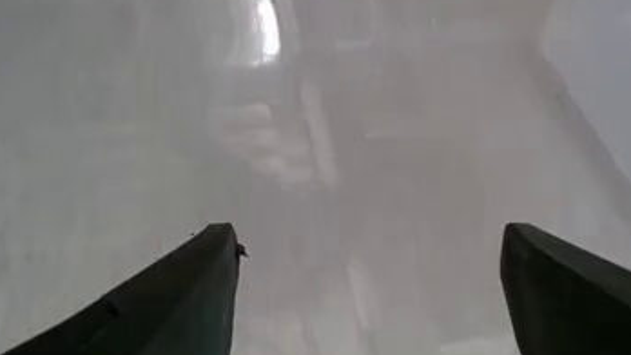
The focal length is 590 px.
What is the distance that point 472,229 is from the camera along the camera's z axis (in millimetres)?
257

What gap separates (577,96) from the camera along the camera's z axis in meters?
0.307

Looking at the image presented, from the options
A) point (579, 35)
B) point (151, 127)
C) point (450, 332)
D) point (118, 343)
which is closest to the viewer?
point (118, 343)

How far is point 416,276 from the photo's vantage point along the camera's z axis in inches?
9.51

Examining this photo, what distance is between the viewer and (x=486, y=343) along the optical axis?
0.745ft

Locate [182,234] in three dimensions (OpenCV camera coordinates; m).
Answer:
(-0.055, 0.023, 0.246)

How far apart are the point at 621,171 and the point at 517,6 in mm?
124

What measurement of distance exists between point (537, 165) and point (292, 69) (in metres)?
0.130

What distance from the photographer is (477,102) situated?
0.989 feet

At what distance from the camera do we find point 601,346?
7.7 cm

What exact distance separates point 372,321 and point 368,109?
0.110m

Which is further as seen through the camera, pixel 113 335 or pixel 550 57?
pixel 550 57

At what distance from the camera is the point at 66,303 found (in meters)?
0.225

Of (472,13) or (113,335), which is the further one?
(472,13)

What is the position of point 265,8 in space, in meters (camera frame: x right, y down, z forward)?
(-0.029, -0.097, 0.335)

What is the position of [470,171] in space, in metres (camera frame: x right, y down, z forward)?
(0.072, -0.003, 0.275)

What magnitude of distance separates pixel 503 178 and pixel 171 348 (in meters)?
0.229

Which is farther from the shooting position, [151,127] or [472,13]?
[472,13]

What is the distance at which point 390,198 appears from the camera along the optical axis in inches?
10.35

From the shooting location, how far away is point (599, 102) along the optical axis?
303mm

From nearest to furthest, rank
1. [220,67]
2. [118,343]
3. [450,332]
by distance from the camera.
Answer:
[118,343] < [450,332] < [220,67]

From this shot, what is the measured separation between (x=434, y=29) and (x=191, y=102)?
0.144 metres
